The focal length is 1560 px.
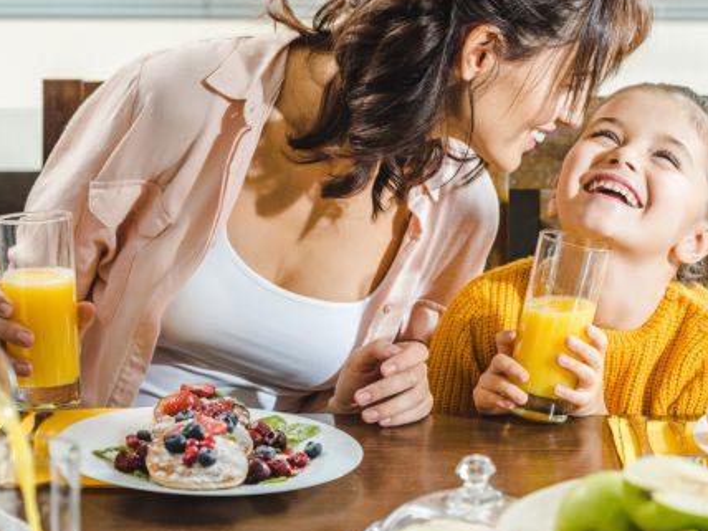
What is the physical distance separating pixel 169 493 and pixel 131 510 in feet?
0.15

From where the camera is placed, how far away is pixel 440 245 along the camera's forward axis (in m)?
2.10

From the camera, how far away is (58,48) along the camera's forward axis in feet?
10.0

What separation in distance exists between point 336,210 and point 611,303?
381 mm

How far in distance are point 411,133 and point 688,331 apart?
443mm

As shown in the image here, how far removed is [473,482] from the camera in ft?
4.00

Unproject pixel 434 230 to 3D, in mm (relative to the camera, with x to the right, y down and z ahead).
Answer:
(107, -46, 2076)

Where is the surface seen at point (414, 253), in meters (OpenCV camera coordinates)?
(0.08, -0.02, 2.04)

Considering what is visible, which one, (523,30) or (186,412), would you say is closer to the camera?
(186,412)

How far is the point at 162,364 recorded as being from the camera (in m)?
2.03

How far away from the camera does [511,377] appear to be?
170cm

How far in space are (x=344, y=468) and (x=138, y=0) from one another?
9.00ft

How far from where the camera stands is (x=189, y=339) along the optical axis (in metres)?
2.00

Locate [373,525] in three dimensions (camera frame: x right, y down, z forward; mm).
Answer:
(16, 218, 1311)

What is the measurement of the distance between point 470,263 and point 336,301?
0.69 ft

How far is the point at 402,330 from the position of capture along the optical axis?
2063mm

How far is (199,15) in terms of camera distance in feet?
13.2

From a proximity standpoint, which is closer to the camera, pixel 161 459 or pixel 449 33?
pixel 161 459

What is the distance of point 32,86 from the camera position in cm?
274

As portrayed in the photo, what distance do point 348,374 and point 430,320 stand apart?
310 millimetres

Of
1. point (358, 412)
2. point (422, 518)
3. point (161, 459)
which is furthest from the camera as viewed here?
point (358, 412)

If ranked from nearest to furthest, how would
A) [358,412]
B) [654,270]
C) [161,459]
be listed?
[161,459], [358,412], [654,270]
